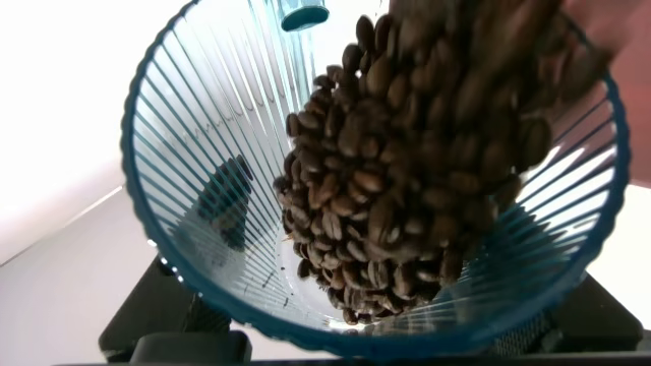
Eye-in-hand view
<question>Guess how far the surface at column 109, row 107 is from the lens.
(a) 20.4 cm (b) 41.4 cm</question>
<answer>b</answer>
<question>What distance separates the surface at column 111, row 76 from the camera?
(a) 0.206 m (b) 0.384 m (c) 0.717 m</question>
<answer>b</answer>
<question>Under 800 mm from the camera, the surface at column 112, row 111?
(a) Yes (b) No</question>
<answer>a</answer>
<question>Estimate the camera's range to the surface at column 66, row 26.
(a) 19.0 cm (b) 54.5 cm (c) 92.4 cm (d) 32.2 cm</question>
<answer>d</answer>
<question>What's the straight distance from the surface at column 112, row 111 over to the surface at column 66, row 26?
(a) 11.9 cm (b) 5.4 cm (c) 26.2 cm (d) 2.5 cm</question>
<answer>a</answer>
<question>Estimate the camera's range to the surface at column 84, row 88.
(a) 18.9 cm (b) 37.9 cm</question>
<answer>b</answer>
